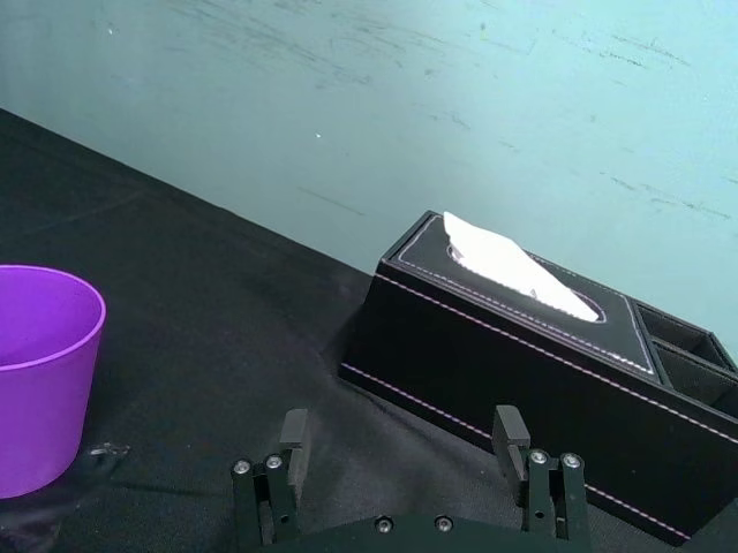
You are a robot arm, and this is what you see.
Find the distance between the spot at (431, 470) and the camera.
Roughly 26.8 centimetres.
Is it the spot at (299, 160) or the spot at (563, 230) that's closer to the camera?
The spot at (563, 230), I think.
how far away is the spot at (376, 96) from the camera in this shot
Approximately 63.7 centimetres.
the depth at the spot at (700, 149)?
Around 52.7 centimetres.
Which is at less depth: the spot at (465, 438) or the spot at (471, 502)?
the spot at (471, 502)
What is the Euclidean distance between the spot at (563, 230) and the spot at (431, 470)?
Around 45.1 centimetres, point to point.
